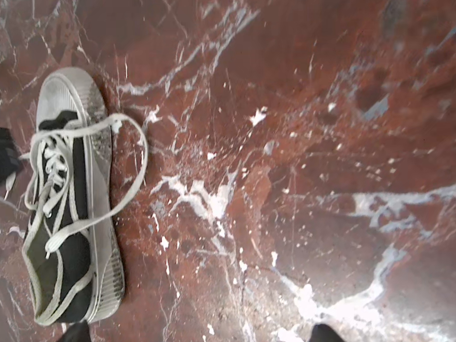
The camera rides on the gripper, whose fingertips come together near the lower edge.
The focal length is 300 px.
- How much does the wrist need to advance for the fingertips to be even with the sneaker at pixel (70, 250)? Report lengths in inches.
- 6.2in.
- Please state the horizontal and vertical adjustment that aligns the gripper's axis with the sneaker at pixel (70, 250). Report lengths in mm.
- Left by 113mm, down by 106mm.
